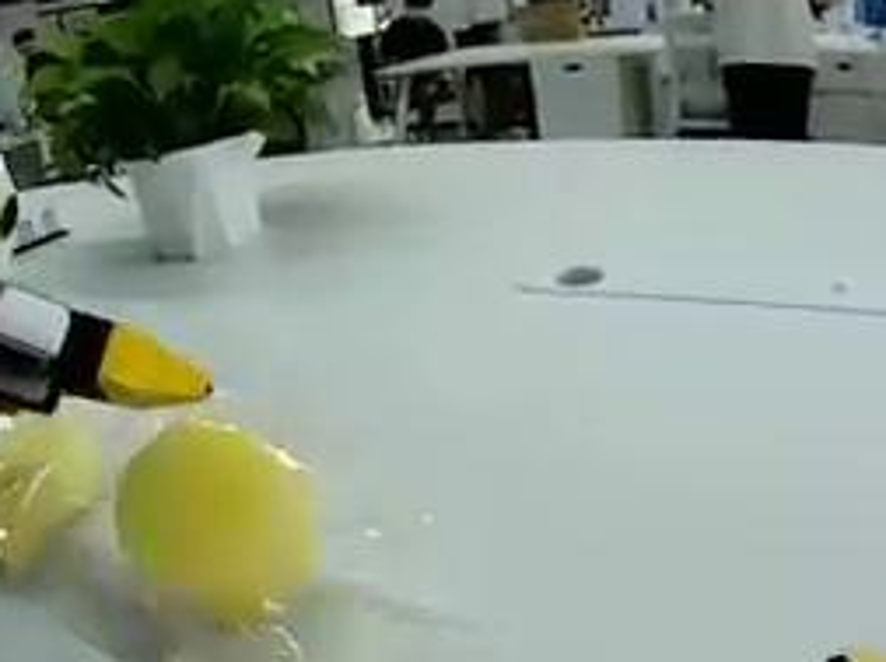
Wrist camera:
Question: If you covered the half of the photo that doesn't show the potted plant, which half would stay visible, right or left?
Answer: left

Question: A crop window starts centred on the image; to bring it closer to the yellow ball-shaped sample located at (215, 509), should it slide left or right?
Answer: left

Question: To slide the potted plant toward the centre of the photo, which side of it should you push on, right or left?
Answer: left

Question: Judging sizes from this photo as if everything were the same distance away, would you underestimate or overestimate the size of the potted plant relative to the yellow ball-shaped sample?
Answer: underestimate

Question: Which of the yellow ball-shaped sample or the potted plant could a straight wire from the camera reach only using the longer length?
Answer: the potted plant

